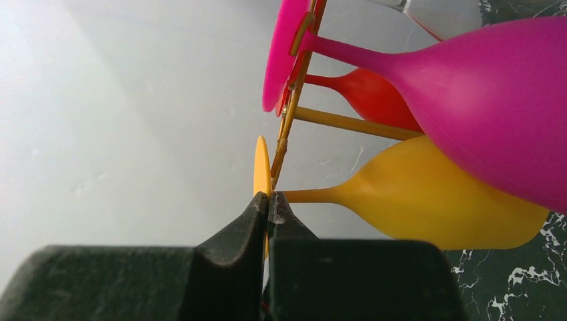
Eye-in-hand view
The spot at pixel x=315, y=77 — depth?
10.0 inches
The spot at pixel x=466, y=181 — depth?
5.5 inches
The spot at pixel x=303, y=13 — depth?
4.5 inches
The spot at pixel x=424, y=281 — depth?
1.2 inches
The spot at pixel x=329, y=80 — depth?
10.2 inches
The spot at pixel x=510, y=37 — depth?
4.3 inches
